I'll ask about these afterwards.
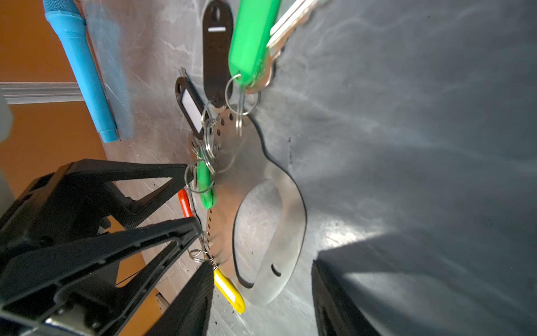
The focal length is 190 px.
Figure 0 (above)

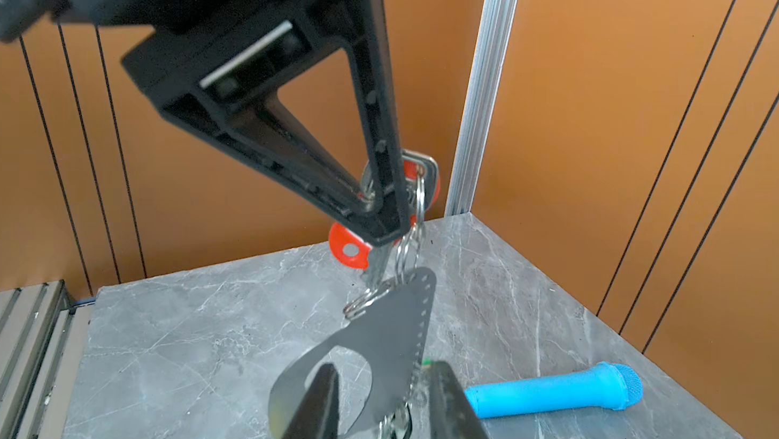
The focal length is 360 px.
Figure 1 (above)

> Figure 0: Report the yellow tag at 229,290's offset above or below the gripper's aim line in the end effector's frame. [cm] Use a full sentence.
In the end effector frame, the vertical misalignment between the approach axis and the yellow tag at 229,290 is 9.0 centimeters down.
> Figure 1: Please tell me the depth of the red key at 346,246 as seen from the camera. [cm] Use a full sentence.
The camera's distance to the red key at 346,246 comes out to 13.3 centimeters.
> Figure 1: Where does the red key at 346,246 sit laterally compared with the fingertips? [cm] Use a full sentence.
Relative to the jaws, the side-to-side position of the red key at 346,246 is 1.2 centimeters to the left.
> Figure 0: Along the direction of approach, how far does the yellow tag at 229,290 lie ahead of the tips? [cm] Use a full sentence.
Depth-wise, along the approach, the yellow tag at 229,290 lies in front of the fingers by 4.5 centimeters.
